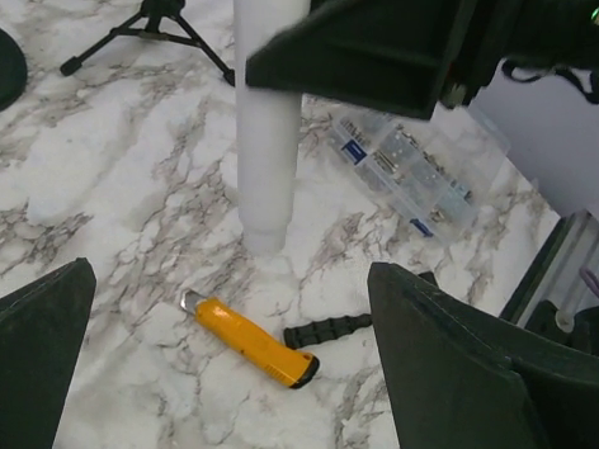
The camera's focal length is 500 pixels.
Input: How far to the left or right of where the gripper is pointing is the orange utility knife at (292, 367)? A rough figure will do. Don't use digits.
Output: right by four centimetres
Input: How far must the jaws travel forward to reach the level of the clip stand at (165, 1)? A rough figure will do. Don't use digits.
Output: forty-two centimetres
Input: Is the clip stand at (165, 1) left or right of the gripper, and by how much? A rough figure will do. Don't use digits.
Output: left by nine centimetres
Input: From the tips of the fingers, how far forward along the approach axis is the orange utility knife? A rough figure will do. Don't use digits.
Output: ten centimetres
